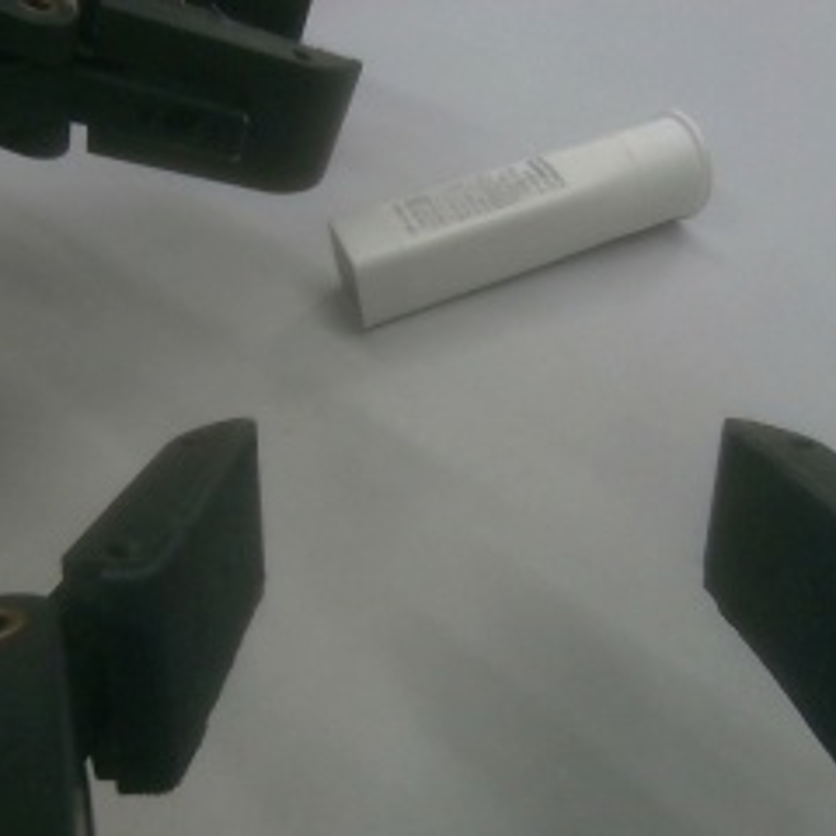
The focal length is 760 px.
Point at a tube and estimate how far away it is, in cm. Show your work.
Location: (520, 214)
Opposite edges: (344, 277), (708, 155)
Apparent size = sqrt((708 - 344)**2 + (277 - 155)**2) = 384 px
Real size ~ 9.0 cm
Distance = focal length * real size / apparent size = 760 * 9.0 / 384 = 17.8 cm
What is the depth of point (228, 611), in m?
0.082
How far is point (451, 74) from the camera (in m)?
0.249
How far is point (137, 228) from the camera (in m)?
0.205
